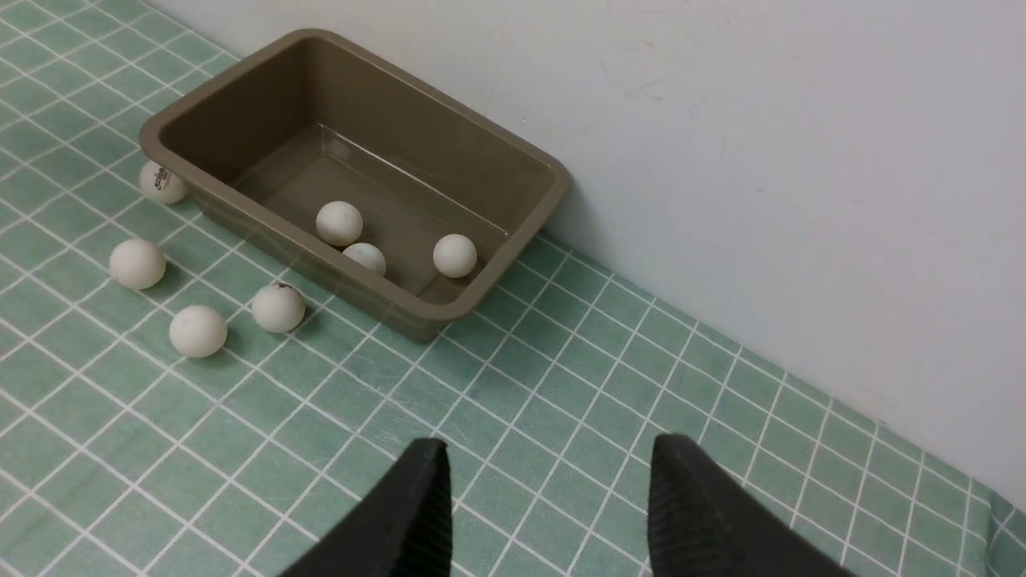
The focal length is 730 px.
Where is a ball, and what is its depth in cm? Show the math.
Pixel: (137, 265)
Edges: (118, 245), (156, 282)
Size in the image = sqrt((156 - 118)^2 + (282 - 245)^2) = 53 px
Real size ≈ 4.0 cm
Depth = focal length * real size / size in the image = 730 * 4.0 / 53 = 55.1 cm
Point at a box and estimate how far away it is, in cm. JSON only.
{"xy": [315, 127], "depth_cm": 74.1}
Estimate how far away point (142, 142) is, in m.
0.566
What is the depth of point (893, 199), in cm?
54.5
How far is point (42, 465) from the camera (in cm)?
49.2
